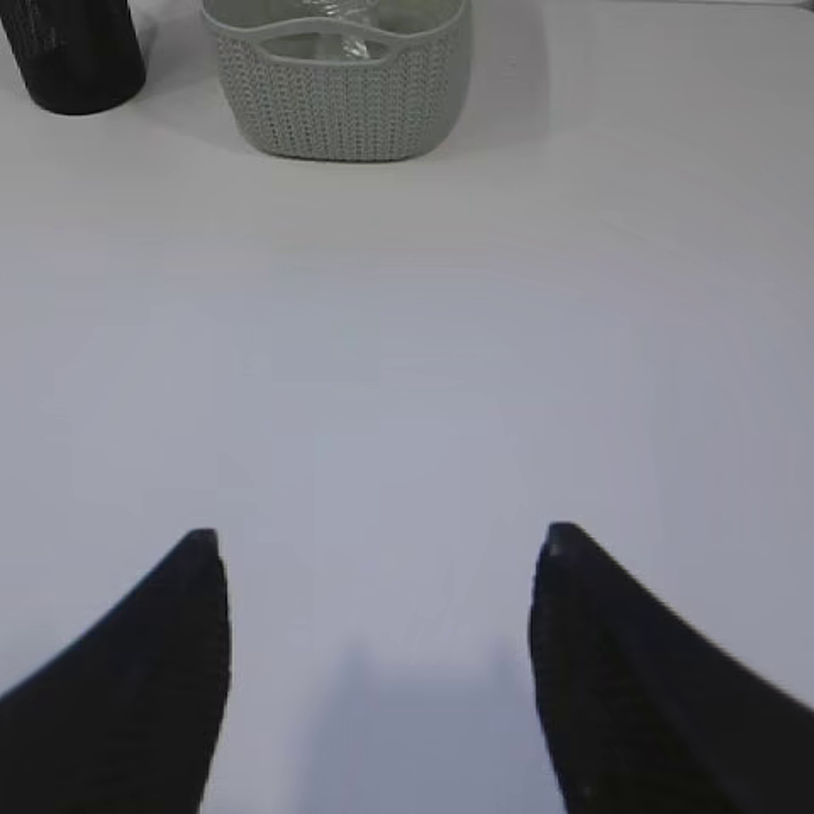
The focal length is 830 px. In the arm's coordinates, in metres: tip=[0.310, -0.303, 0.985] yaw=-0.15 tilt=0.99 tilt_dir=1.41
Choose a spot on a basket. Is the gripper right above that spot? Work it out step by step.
Basket: pixel (389, 105)
Spot straight below the gripper: (361, 767)
Error right in the picture ≈ 0.019 m
Error up in the picture ≈ 0.344 m
Picture right, in the arm's axes = (cos(yaw), sin(yaw)) = (cos(-0.15), sin(-0.15)) = (0.989, -0.149)
Picture up, in the arm's axes = (-sin(yaw), cos(yaw)) = (0.149, 0.989)
Move = error right × picture right + error up × picture up = 0.019 × (0.989, -0.149) + 0.344 × (0.149, 0.989) = (0.070, 0.337) m
New position = tip + move = (0.310, -0.303) + (0.070, 0.337) = (0.380, 0.034) m
Length of the move = √(0.070² + 0.337²) = 0.344 m
Lined up (within 0.02 m)? 0.344 ≥ 0.02, so no
